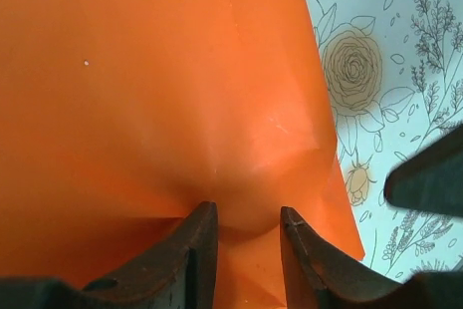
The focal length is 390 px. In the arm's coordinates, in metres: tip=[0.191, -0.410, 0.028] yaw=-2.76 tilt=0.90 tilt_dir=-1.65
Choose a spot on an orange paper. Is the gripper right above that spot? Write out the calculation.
Orange paper: at (109, 63)
Going straight down, the gripper lands at: (237, 208)
Error right in the image: about -0.047 m
Error up in the image: about 0.054 m
Image right, in the arm's axes = (cos(yaw), sin(yaw)) = (cos(-2.76), sin(-2.76)) = (-0.928, -0.372)
Image up, in the arm's axes = (-sin(yaw), cos(yaw)) = (0.372, -0.928)
Move = error right * image right + error up * image up = -0.047 * (-0.928, -0.372) + 0.054 * (0.372, -0.928) = (0.064, -0.033) m
New position = tip + move = (0.191, -0.410) + (0.064, -0.033) = (0.255, -0.443) m
Distance to move = sqrt(0.064^2 + (-0.033)^2) = 0.072 m
Lined up (within 0.02 m)? 0.072 >= 0.02, so no
